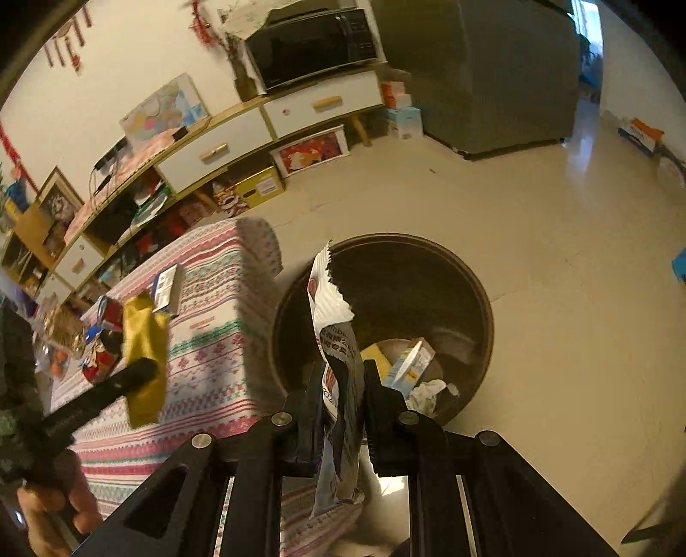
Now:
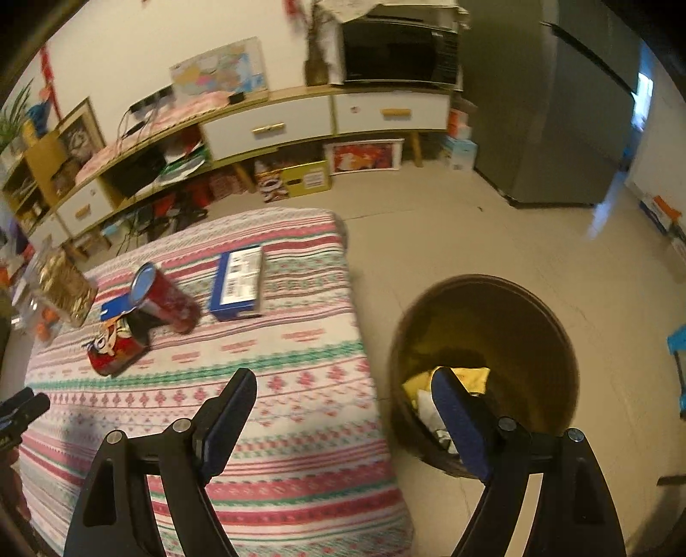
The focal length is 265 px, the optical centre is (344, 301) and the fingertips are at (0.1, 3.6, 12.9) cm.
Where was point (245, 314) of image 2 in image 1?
[167, 317]
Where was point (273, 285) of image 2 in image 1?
[187, 291]
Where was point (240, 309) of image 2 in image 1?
[162, 314]
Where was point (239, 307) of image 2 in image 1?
[160, 313]
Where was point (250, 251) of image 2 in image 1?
[171, 269]
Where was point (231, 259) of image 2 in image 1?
[160, 278]
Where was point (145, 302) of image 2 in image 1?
[103, 323]
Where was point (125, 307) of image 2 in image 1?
[98, 330]
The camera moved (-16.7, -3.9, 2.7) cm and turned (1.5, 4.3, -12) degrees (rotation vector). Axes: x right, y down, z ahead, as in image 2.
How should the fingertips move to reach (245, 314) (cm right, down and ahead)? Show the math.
Match in image 1: (167, 317)
Lens distortion: too large to triangulate
Estimated depth ≈ 26.4 cm
Right of the camera ≈ -10.5 cm
Down from the camera ≈ 1.4 cm
Offset = (right, down, depth) - fingertips = (-10.5, 1.4, 26.4) - (0.1, 3.6, 12.9) = (-10.6, -2.2, 13.5) cm
Between the fingers? no
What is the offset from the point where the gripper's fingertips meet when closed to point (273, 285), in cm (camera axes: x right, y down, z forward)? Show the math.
Match in image 1: (187, 291)
Lens distortion: too large to triangulate
Estimated depth ≈ 29.6 cm
Right of the camera ≈ -8.1 cm
Down from the camera ≈ -1.8 cm
Offset = (right, down, depth) - fingertips = (-8.1, -1.8, 29.6) - (0.1, 3.6, 12.9) = (-8.2, -5.4, 16.7) cm
Between the fingers? no
